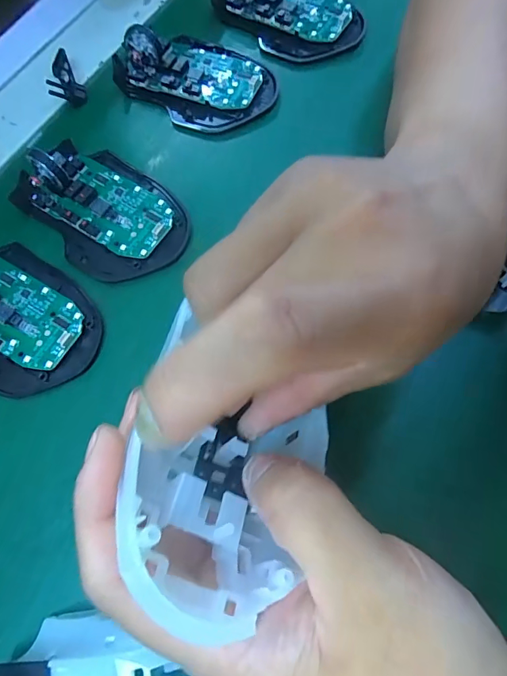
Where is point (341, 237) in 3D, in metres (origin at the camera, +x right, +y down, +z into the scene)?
(0.021, -0.024, 0.102)

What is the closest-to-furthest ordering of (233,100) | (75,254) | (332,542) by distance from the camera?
1. (332,542)
2. (75,254)
3. (233,100)

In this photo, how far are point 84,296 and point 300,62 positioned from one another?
228 millimetres

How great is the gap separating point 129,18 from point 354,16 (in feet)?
0.571

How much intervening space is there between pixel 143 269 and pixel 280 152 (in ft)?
0.418

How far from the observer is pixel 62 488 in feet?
0.736

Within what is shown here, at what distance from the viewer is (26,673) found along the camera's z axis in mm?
178

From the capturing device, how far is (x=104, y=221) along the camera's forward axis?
268 millimetres

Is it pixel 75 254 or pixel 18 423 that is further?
pixel 75 254

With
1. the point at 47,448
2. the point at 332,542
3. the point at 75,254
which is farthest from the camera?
the point at 75,254

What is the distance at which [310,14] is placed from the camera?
0.315 metres

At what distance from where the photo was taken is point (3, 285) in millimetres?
259

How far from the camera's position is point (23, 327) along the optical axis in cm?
24.9

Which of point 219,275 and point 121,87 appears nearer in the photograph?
point 219,275

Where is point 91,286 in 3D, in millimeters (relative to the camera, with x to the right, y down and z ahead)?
(-98, -31, 262)

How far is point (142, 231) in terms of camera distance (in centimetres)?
26.5

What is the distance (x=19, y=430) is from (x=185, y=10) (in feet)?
1.128

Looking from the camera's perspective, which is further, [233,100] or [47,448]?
[233,100]

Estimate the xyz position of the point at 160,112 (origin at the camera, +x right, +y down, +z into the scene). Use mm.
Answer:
(-67, -160, 307)

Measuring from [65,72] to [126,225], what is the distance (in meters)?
0.143

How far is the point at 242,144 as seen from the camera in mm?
296

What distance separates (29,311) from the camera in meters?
0.252

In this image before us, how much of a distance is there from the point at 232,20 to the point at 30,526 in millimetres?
370
